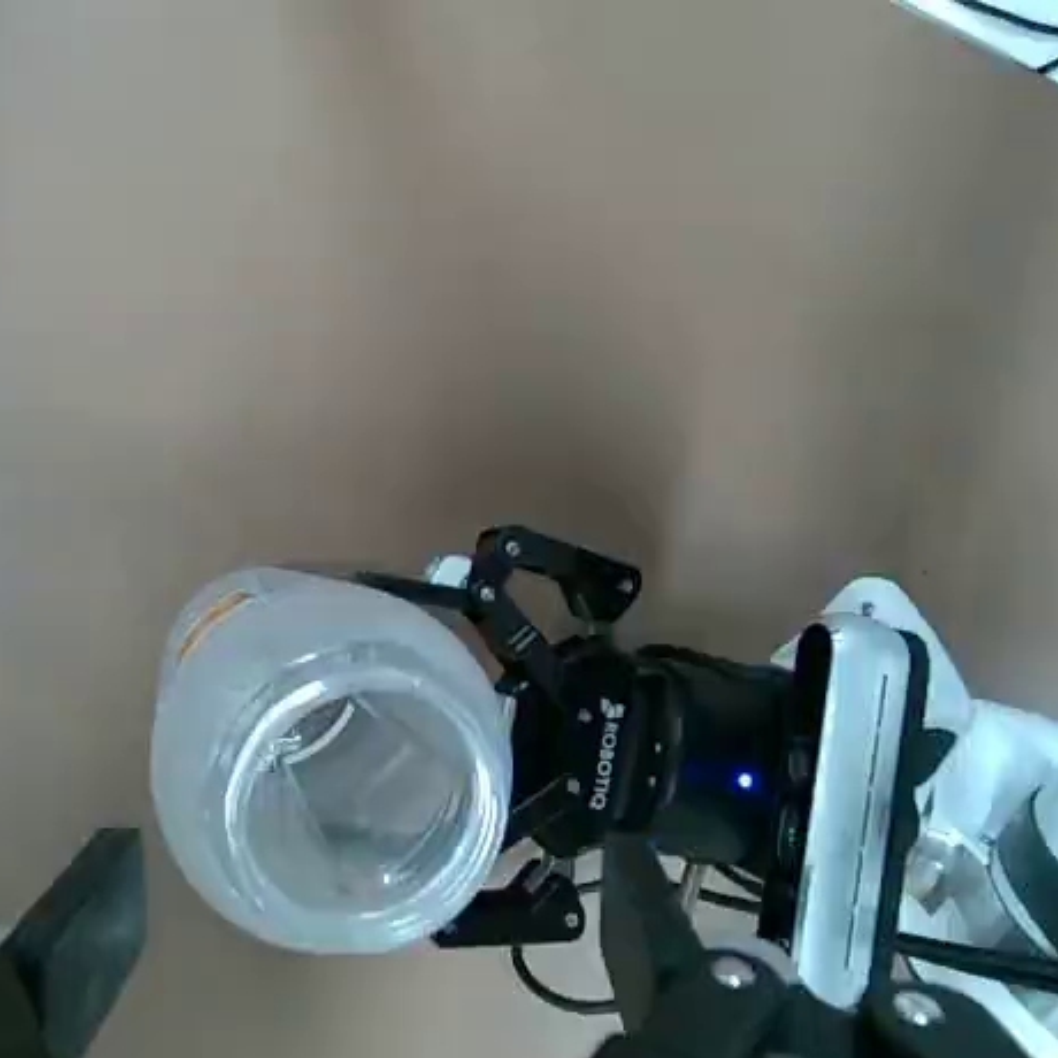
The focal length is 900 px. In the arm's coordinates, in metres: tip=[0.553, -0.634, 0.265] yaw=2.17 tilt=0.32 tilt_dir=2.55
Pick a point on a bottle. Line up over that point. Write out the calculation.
Bottle: pixel (332, 760)
Where the gripper would land: (299, 744)
Gap right in the image ≈ 0.010 m
Gap up in the image ≈ -0.005 m
Image right, in the arm's axes = (cos(yaw), sin(yaw)) = (cos(2.17), sin(2.17)) = (-0.564, 0.826)
Image up, in the arm's axes = (-sin(yaw), cos(yaw)) = (-0.826, -0.564)
Move = gap right × image right + gap up × image up = 0.010 × (-0.564, 0.826) + (-0.005) × (-0.826, -0.564) = (-0.002, 0.011) m
New position = tip + move = (0.553, -0.634) + (-0.002, 0.011) = (0.551, -0.623) m
Distance to move = √((-0.002)² + 0.011²) = 0.011 m
Lined up before moving (within 0.02 m)? 0.011 < 0.02, so yes
